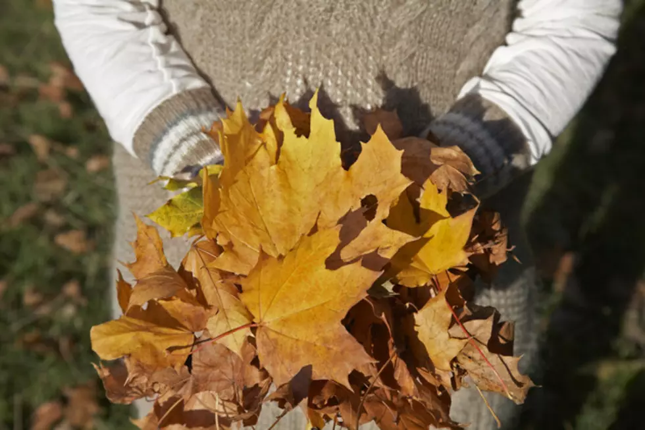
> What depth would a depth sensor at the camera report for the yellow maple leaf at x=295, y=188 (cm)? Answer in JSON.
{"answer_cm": 68.6}
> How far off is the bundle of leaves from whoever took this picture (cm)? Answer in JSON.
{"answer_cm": 66.5}
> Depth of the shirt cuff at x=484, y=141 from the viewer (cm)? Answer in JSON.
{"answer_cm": 81.3}
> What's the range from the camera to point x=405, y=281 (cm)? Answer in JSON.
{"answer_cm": 70.9}
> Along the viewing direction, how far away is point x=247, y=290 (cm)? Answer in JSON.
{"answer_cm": 66.5}
